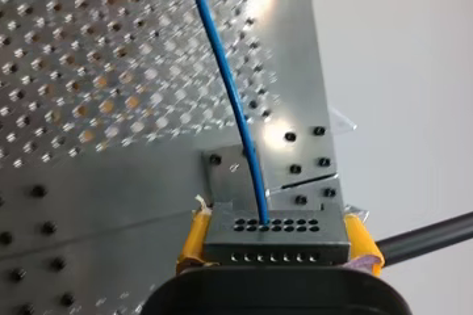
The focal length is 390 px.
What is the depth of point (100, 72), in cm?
31.7
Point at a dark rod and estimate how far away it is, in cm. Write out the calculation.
Location: (465, 227)
Edges: (462, 215), (469, 239)
Size in pixels = √((469 - 462)² + (239 - 215)²) = 25 px
True size ≈ 2.8 cm
Distance = focal length × true size / size in pixels = 390 × 2.8 / 25 = 43.7 cm
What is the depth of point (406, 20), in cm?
41.2
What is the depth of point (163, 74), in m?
0.33
